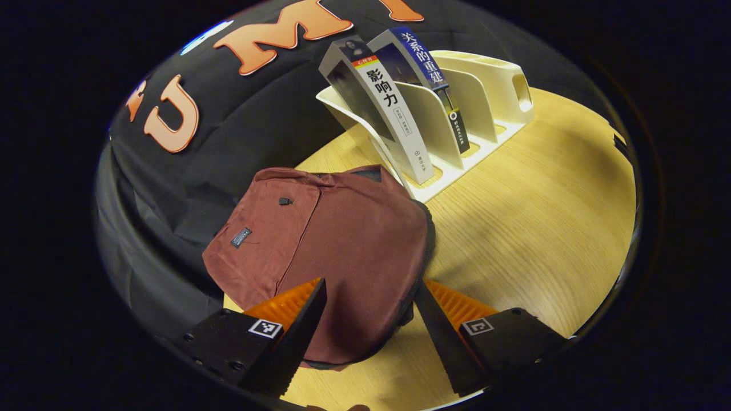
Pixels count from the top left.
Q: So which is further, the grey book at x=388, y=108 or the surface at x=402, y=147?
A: the surface at x=402, y=147
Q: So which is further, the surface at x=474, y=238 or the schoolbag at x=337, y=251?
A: the schoolbag at x=337, y=251
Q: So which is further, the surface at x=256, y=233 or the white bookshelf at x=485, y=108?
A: the surface at x=256, y=233
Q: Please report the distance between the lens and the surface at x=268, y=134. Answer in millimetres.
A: 478 millimetres
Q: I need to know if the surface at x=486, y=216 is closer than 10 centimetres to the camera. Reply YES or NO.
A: NO
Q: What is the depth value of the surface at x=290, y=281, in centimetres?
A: 22.3 centimetres
